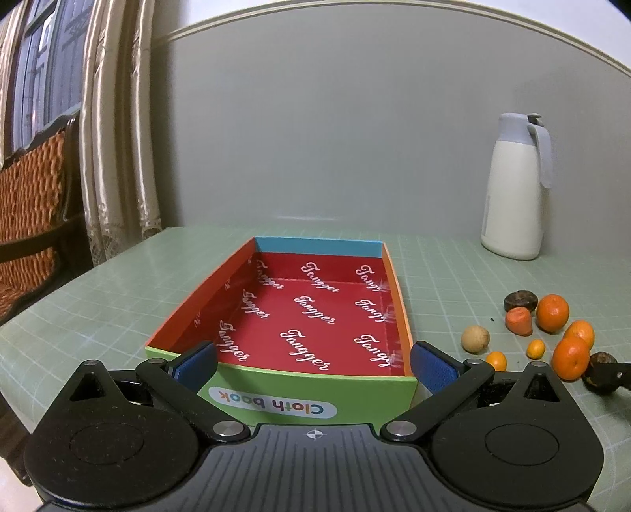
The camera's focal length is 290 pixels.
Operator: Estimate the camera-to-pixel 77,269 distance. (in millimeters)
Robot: Around 630mm
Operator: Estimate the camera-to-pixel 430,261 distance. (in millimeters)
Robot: Around 450mm
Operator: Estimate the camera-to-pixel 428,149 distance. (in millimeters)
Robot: Around 556mm
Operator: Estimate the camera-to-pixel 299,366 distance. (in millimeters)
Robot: Around 230mm
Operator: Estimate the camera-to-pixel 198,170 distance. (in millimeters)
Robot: Around 681mm
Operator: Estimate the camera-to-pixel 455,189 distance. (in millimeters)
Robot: Around 569mm
